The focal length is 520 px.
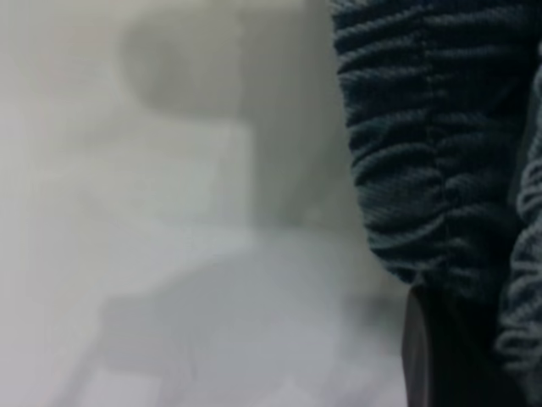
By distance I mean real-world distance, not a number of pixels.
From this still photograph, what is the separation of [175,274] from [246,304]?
0.023m

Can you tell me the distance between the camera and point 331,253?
0.157 m

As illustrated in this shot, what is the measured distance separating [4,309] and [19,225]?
2.5cm

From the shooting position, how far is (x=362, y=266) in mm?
158

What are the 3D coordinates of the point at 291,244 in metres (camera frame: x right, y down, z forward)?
(0.005, 0.011, 0.155)

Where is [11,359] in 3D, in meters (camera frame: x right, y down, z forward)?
(-0.077, 0.044, 0.153)

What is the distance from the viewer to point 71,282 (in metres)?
0.152

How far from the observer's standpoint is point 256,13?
0.141 meters

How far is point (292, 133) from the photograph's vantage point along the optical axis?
148 mm

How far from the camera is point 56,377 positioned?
15.7 cm

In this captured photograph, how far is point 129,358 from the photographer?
158mm

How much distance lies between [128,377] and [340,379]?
6.6cm

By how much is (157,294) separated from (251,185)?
43mm

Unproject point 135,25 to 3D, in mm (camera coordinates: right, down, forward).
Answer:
(-38, -49, 139)

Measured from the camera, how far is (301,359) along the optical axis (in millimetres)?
163

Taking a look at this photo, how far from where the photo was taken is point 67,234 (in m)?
0.149

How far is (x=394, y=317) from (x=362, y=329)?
0.011m

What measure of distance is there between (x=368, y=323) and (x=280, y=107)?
0.236ft
